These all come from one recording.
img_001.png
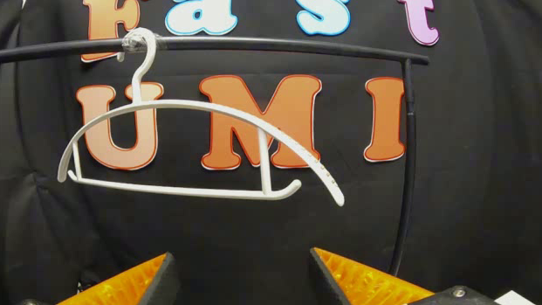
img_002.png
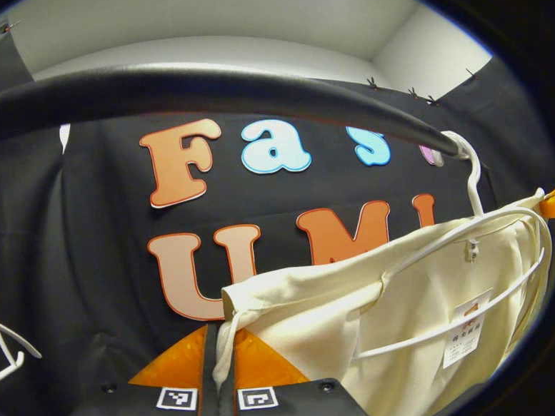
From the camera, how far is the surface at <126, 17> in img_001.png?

approx. 78.0 cm

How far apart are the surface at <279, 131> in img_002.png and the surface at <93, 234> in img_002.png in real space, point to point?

approx. 70.6 cm

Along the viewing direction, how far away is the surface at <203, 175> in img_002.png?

approx. 63.6 cm

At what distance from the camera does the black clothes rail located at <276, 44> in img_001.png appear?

approx. 34.0 cm

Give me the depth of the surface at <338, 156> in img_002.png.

approx. 75.4 cm

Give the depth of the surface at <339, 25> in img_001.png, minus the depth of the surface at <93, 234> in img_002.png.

37.4 cm

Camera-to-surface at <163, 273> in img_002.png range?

approx. 51.2 cm

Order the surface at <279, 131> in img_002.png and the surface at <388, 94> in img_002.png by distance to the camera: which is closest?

the surface at <279, 131> in img_002.png

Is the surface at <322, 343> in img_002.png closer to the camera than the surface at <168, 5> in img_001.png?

yes

